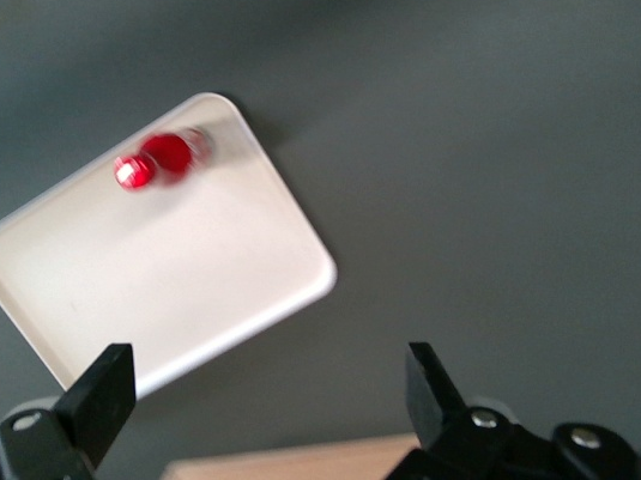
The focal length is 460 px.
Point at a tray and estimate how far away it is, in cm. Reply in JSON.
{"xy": [182, 278], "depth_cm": 54.2}
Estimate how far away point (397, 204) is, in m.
0.523
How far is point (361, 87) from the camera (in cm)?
50.0
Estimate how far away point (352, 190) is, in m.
0.522
